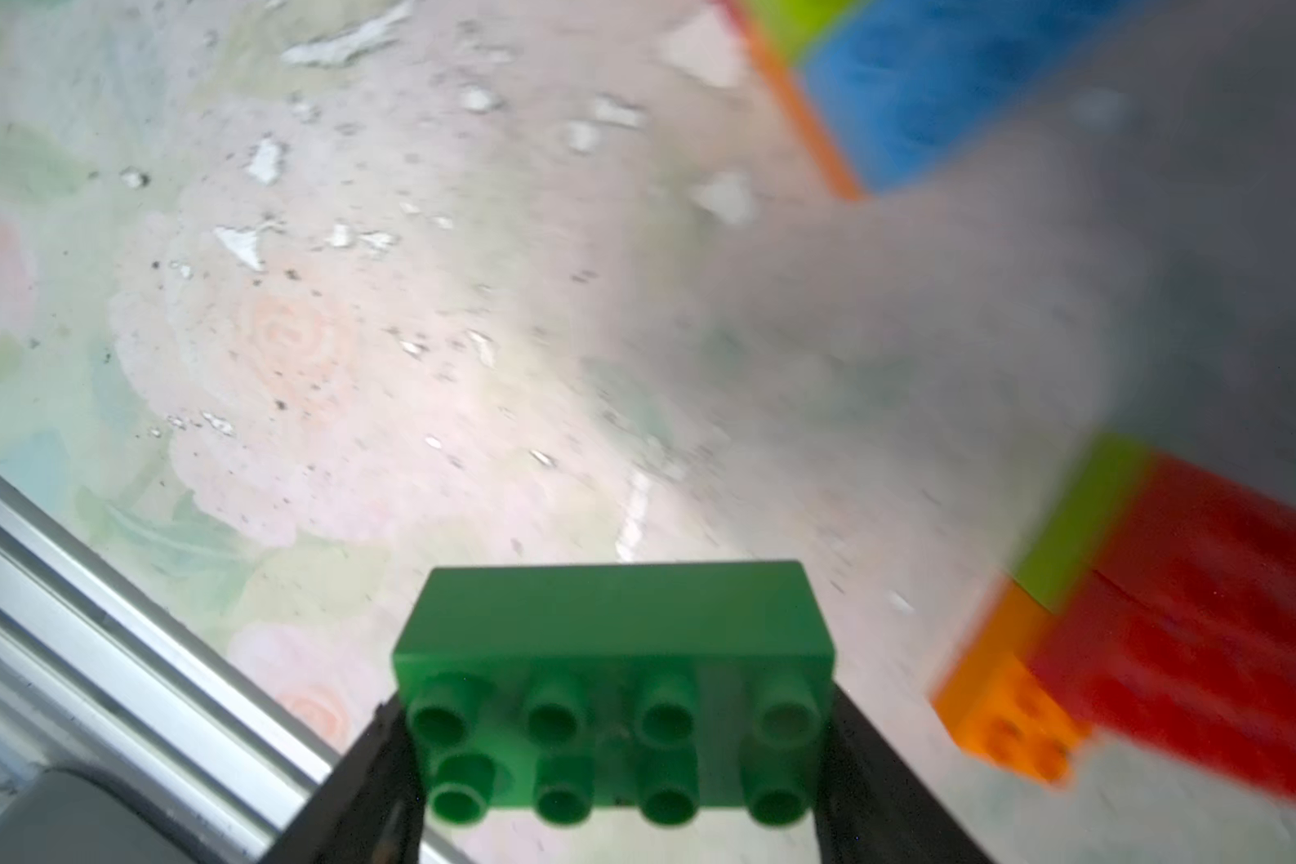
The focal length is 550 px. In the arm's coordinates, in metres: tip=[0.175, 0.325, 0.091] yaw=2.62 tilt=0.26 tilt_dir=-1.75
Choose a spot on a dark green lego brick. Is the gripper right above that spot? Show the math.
Dark green lego brick: pixel (616, 690)
Going straight down, the gripper lands at: (607, 705)
Gap right in the image: about 0.003 m
Gap up in the image: about 0.017 m
Image right, in the arm's axes = (cos(yaw), sin(yaw)) = (cos(2.62), sin(2.62)) = (-0.867, 0.498)
Image up, in the arm's axes = (-sin(yaw), cos(yaw)) = (-0.498, -0.867)
Move = gap right * image right + gap up * image up = 0.003 * (-0.867, 0.498) + 0.017 * (-0.498, -0.867) = (-0.011, -0.013) m
New position = tip + move = (0.175, 0.325) + (-0.011, -0.013) = (0.164, 0.312) m
Distance to move = sqrt((-0.011)^2 + (-0.013)^2) = 0.017 m
Lined up (within 0.02 m)? 0.017 < 0.02, so yes
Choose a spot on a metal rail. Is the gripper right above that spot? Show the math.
Metal rail: pixel (65, 563)
Going straight down, the gripper lands at: (607, 705)
Gap right in the image: about -0.197 m
Gap up in the image: about -0.028 m (measured parallel to the ground, though from here the point appears above the landing spot)
Image right, in the arm's axes = (cos(yaw), sin(yaw)) = (cos(2.62), sin(2.62)) = (-0.867, 0.498)
Image up, in the arm's axes = (-sin(yaw), cos(yaw)) = (-0.498, -0.867)
Move = gap right * image right + gap up * image up = -0.197 * (-0.867, 0.498) + (-0.028) * (-0.498, -0.867) = (0.185, -0.074) m
New position = tip + move = (0.175, 0.325) + (0.185, -0.074) = (0.360, 0.251) m
Distance to move = sqrt(0.185^2 + (-0.074)^2) = 0.199 m
Lined up (within 0.02 m)? 0.199 >= 0.02, so no
